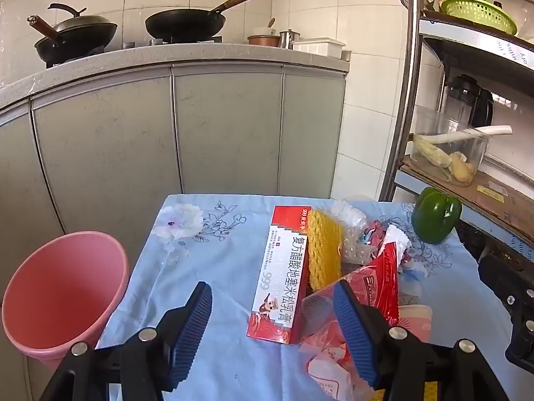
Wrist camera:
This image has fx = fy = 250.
- Is the measured width of the red box at 283,279 below 8 cm?
- yes
- If the robot picked up the pink bin at 67,299, would it need to carry it left or right to reach the red box at 283,279?
- right
